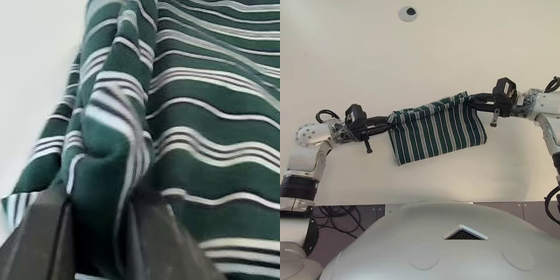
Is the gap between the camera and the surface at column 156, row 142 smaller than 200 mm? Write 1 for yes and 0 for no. 1
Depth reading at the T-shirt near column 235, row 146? about 137 mm
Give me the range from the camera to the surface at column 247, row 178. about 128 mm
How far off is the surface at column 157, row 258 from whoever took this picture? about 62 mm
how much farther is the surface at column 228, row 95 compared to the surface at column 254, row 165 about 27 mm
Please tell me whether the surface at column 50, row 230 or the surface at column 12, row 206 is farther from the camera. the surface at column 12, row 206
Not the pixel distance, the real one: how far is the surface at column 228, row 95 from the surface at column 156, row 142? about 55 mm
